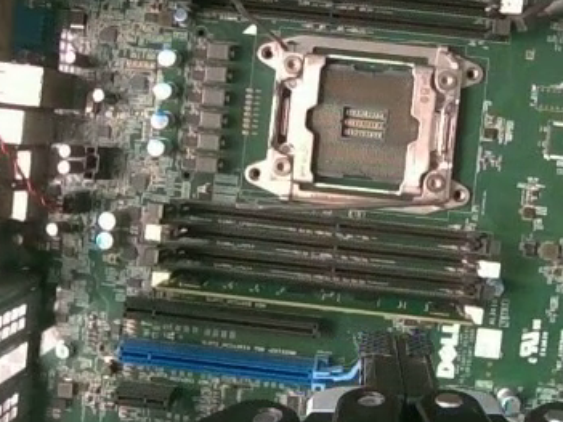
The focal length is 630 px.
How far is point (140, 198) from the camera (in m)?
0.295
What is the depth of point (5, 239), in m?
0.284
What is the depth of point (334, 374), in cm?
28.3
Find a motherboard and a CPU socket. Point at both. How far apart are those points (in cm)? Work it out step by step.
Motherboard: pixel (313, 135), depth ≈ 28.8 cm
CPU socket: pixel (363, 127), depth ≈ 28.9 cm
Offset across the image ≈ 2.3 cm
Depth offset = 28.9 − 28.8 = 0.1 cm
Total distance = √(offset across the image² + depth offset²) = √(2.3² + 0.1²) = 2.3 cm
